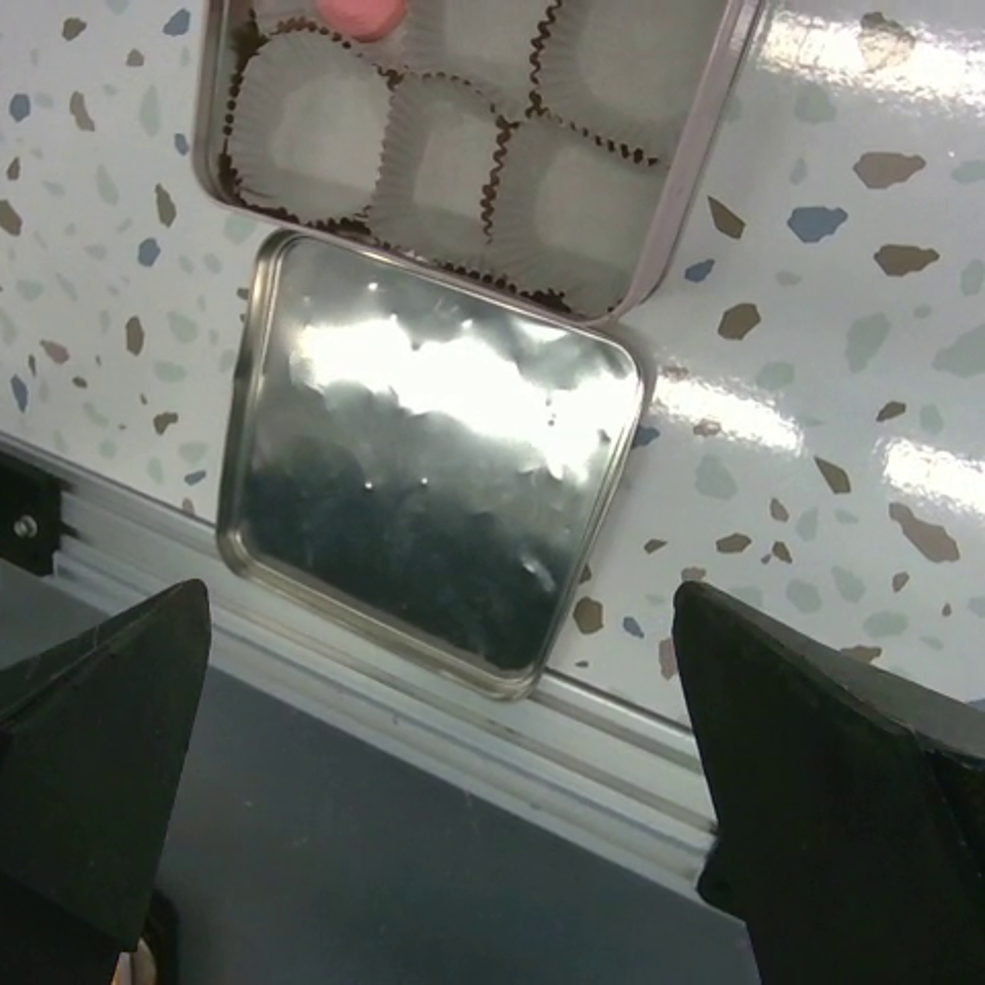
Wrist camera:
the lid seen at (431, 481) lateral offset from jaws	left: 0.2 inches
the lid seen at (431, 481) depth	14.9 inches
